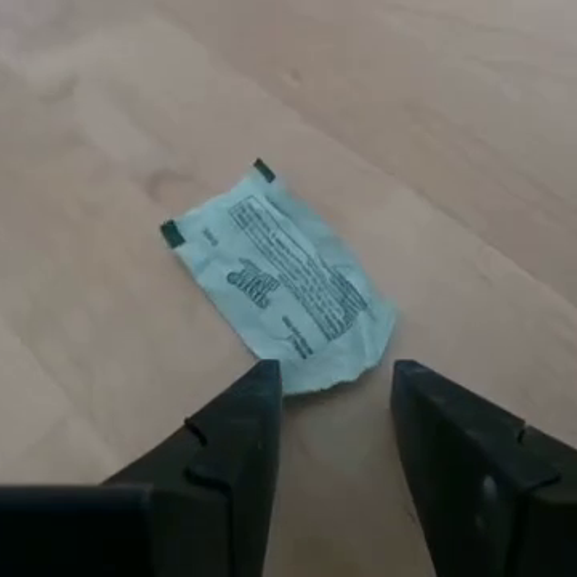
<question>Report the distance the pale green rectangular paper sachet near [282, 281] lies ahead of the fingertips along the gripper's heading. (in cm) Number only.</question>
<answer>1.8</answer>
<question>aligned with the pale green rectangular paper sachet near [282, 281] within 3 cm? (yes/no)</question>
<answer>yes</answer>
